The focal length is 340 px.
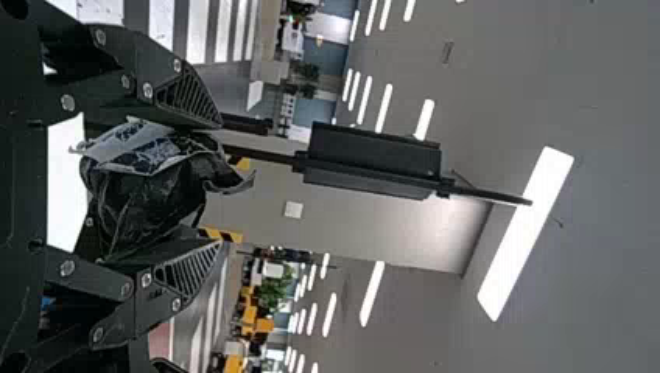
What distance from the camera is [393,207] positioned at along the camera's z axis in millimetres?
2608

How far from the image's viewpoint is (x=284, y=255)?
868.3 centimetres

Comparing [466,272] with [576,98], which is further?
[466,272]

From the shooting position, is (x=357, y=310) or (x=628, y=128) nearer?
(x=628, y=128)

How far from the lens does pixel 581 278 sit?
68.36 inches

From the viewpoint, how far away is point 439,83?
13.496ft

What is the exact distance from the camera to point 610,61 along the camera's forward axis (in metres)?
1.81

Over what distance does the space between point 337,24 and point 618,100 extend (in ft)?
30.57

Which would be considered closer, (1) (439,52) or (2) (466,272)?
(2) (466,272)

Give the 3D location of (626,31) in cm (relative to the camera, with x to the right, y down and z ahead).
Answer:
(154.8, -80.4, 174.9)

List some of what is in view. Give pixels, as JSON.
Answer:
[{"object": "crumpled black packet", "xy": [147, 202]}]

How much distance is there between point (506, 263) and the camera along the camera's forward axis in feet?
7.58

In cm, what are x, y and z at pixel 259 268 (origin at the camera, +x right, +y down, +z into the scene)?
(-183.6, 214.6, 867.8)

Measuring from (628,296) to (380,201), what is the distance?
149.4 centimetres

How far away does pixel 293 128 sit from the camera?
1032.1 centimetres

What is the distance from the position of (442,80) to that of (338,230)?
8.181ft

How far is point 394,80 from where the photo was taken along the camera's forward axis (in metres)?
6.14

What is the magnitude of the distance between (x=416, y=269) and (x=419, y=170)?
7.763 ft
